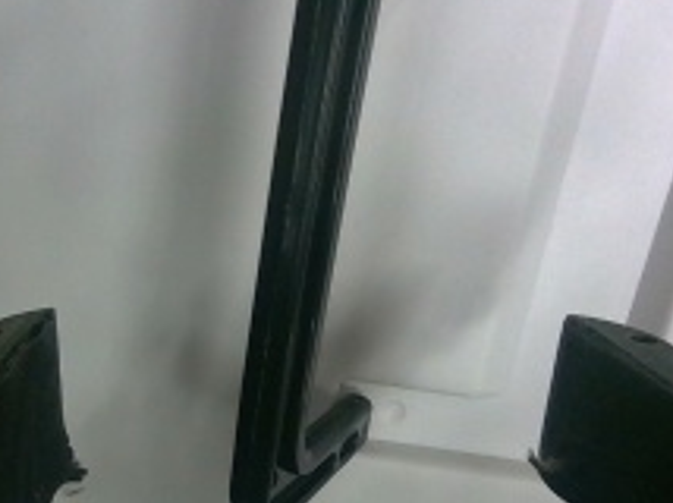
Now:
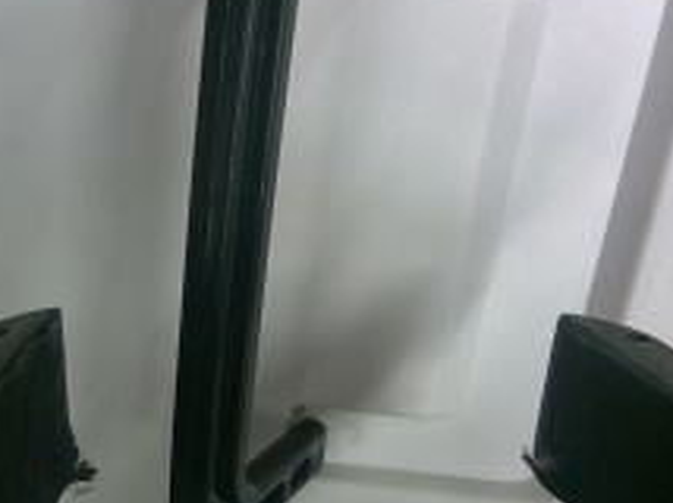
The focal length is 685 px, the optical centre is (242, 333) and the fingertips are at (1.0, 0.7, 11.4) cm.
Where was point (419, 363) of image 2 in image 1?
[467, 342]
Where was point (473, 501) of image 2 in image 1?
[511, 482]
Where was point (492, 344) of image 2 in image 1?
[539, 327]
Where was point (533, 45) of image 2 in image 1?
[601, 21]
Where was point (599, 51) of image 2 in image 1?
[666, 32]
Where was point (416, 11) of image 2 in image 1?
out of view
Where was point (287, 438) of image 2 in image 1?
[334, 412]
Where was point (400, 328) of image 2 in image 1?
[452, 307]
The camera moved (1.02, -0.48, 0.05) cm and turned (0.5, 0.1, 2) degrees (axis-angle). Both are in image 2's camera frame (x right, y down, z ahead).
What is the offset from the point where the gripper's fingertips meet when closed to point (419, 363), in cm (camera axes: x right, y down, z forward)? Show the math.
Match in image 1: (467, 342)
Lens distortion: small
Corrected for the turn = (467, 342) rotated by (-0.5, -0.1, -2) degrees = (466, 340)
Shift in x = 466 − 419 = 47 px
Pixels from centre = 466 − 242 = 224 px
Depth = (focal length × move right − pixels from centre × move ahead) / shift = (685 × 1.02 − 224 × 0.05) / 47 = (698.7 − 11.2) / 47 = 687.5 / 47 = 14.6 cm
Right of the camera = (x − centre x) × depth / focal length = (419 − 242) × 14.6 / 685 = 3.8 cm
Down from the camera = (y − centre y) × depth / focal length = (363 − 333) × 14.6 / 685 = 0.6 cm
From the fingertips = (right, down, depth) − fingertips = (3.8, 0.6, 14.6) − (1.0, 0.7, 11.4) = (2.8, -0.1, 3.2) cm
If I closed now, would that point be between the fingertips? no
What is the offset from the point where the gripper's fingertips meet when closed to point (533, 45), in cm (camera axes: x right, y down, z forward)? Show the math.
Match in image 1: (601, 21)
Lens distortion: small
Corrected for the turn = (601, 21) rotated by (-0.5, -0.1, -2) degrees = (587, 16)
Shift in x = 587 − 533 = 54 px
Pixels from centre = 587 − 242 = 345 px
Depth = (focal length × move right − pixels from centre × move ahead) / shift = (685 × 1.02 − 345 × 0.05) / 54 = (698.7 − 17.25) / 54 = 681.45 / 54 = 12.6 cm
Right of the camera = (x − centre x) × depth / focal length = (533 − 242) × 12.6 / 685 = 5.4 cm
Down from the camera = (y − centre y) × depth / focal length = (45 − 333) × 12.6 / 685 = -5.3 cm
From the fingertips = (right, down, depth) − fingertips = (5.4, -5.3, 12.6) − (1.0, 0.7, 11.4) = (4.4, -6.0, 1.2) cm
If I closed now, would that point be between the fingertips? no
